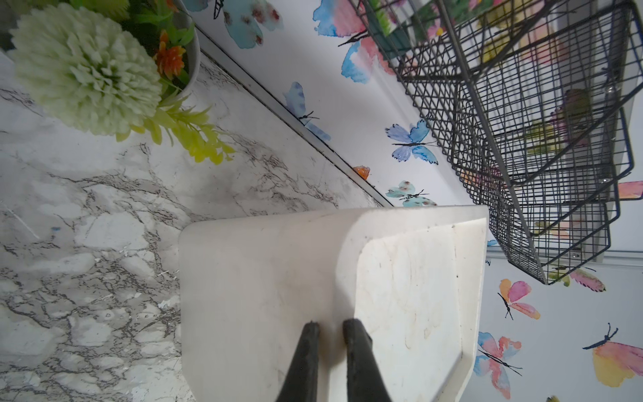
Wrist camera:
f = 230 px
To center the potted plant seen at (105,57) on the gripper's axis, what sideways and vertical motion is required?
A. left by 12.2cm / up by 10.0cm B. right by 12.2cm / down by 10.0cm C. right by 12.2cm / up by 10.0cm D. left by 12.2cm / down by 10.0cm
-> A. left by 12.2cm / up by 10.0cm
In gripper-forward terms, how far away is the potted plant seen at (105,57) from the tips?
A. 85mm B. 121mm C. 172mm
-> A. 85mm
